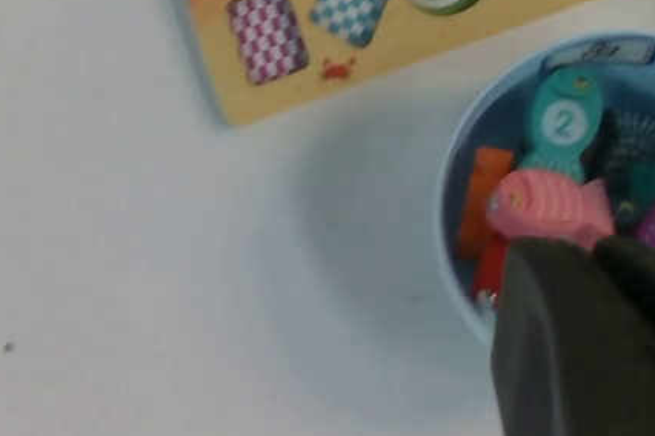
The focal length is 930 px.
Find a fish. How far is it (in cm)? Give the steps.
Position in the image: (537, 203)
Edges: (490, 198), (612, 216)
Apparent size = sqrt((612 - 490)**2 + (216 - 198)**2) = 123 px
Physical size ~ 4.2 cm
Distance from the camera = focal length * physical size / apparent size = 930 * 4.2 / 123 = 31.8 cm
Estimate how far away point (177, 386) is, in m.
0.36
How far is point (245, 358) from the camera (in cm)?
35.9
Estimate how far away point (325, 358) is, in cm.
35.7
